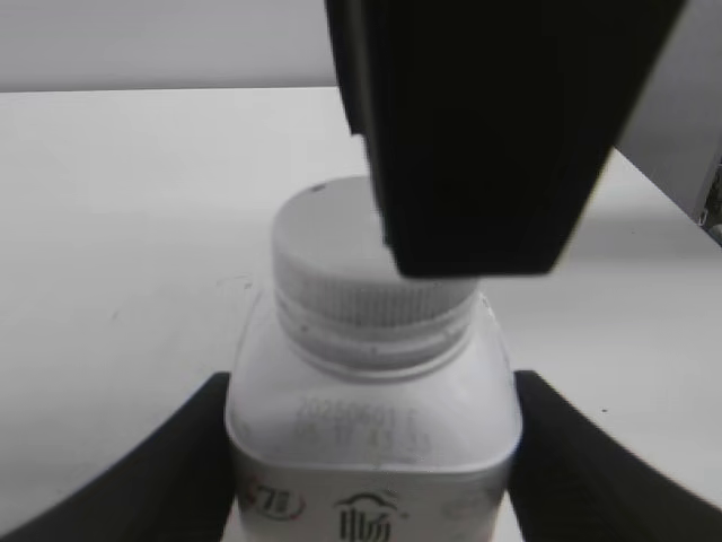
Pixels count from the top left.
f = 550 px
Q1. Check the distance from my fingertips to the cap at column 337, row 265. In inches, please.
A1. 1.8

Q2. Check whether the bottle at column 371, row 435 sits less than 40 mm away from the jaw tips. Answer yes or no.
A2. yes

